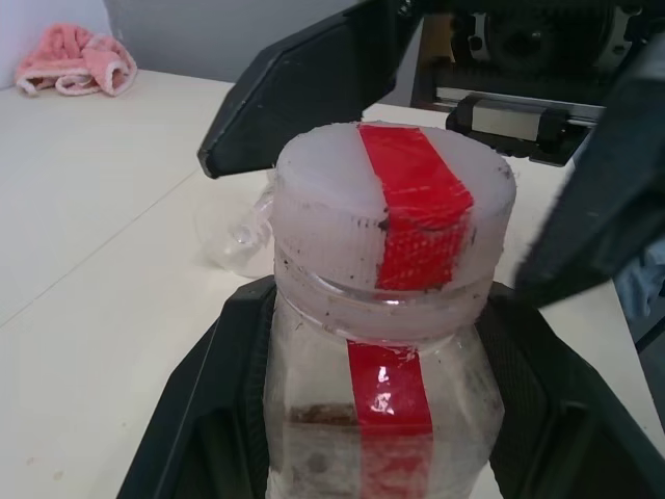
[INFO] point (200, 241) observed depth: 34 cm
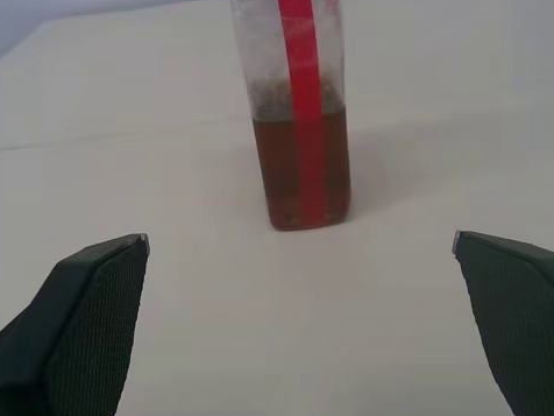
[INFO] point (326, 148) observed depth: 22 cm
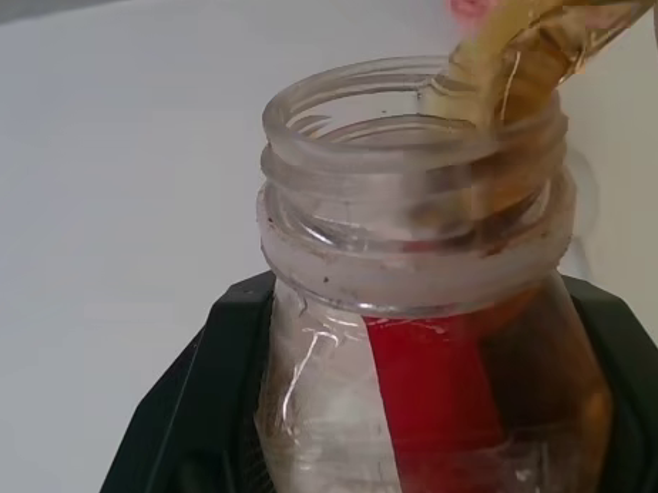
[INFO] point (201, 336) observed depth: 7 cm
